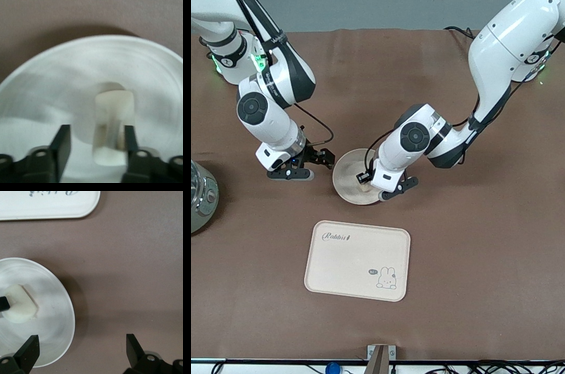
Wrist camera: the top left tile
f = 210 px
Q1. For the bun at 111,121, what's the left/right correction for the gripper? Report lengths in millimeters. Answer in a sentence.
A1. The left-right offset of the bun at 111,121 with respect to the end effector is 11 millimeters to the right.

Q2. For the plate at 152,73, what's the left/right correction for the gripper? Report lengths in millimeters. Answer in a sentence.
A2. The left-right offset of the plate at 152,73 with respect to the end effector is 44 millimeters to the right.

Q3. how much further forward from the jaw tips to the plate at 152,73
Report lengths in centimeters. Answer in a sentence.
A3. The forward offset of the plate at 152,73 from the gripper's fingertips along the tool axis is 0.7 centimeters.

